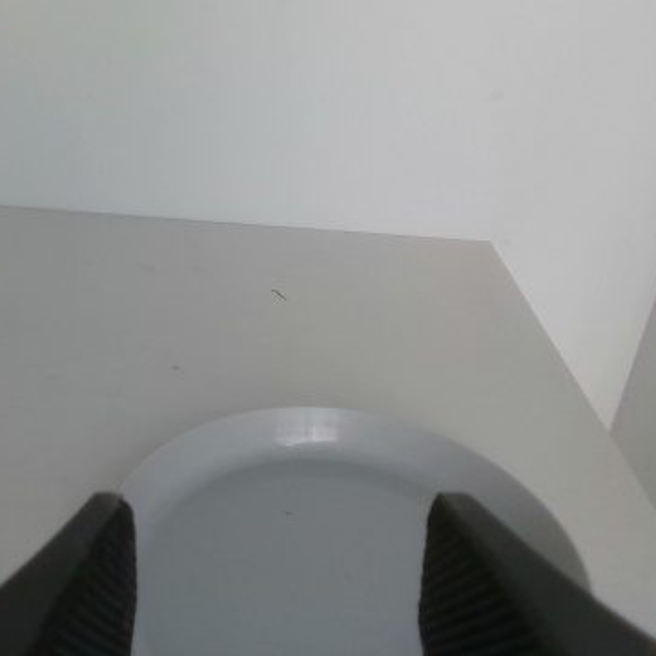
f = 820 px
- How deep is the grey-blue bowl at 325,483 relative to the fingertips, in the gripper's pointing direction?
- Roughly 225 millimeters.
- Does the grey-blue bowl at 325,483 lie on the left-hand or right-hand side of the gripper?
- Right.
